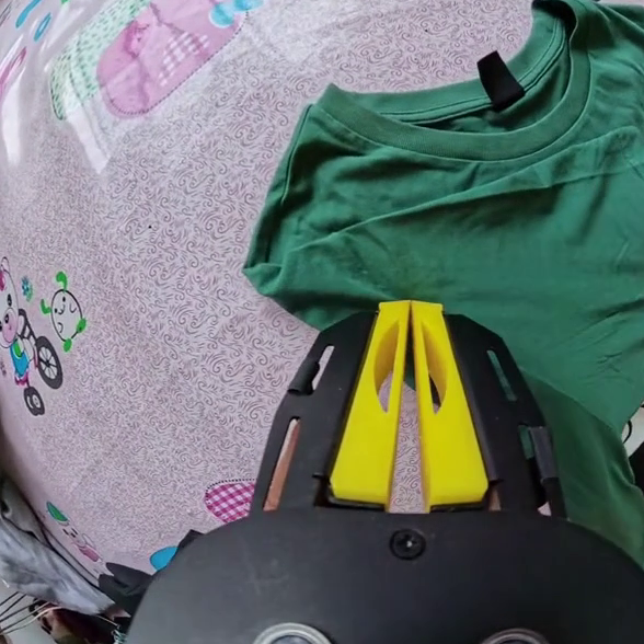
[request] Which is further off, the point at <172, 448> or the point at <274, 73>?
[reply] The point at <172, 448>.
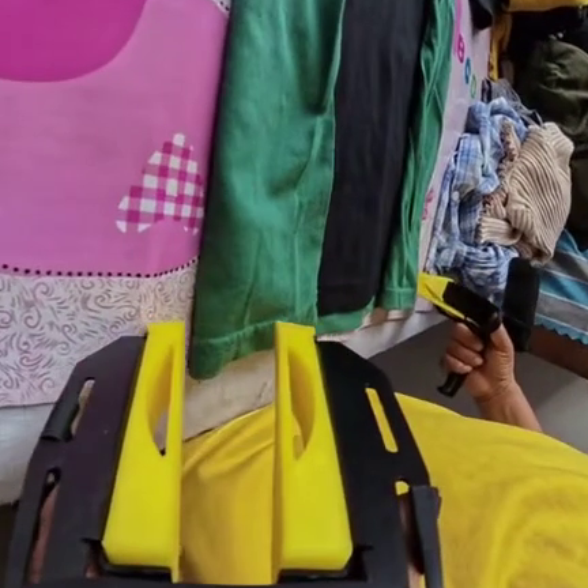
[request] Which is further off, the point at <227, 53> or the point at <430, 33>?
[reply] The point at <430, 33>.
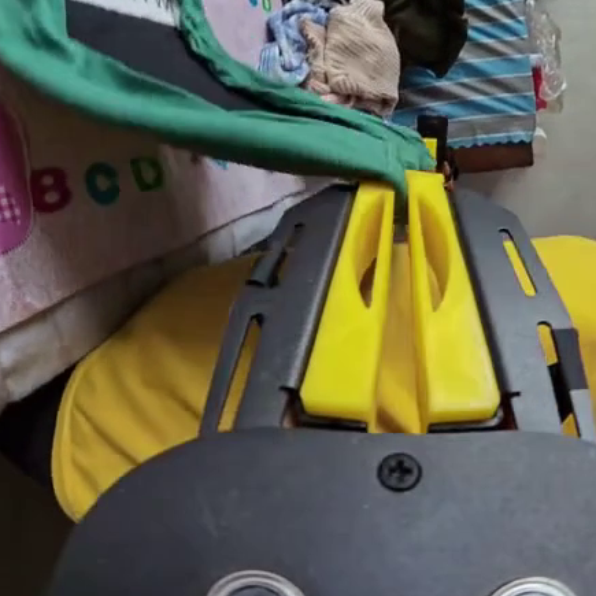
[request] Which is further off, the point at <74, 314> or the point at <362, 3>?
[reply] The point at <362, 3>.
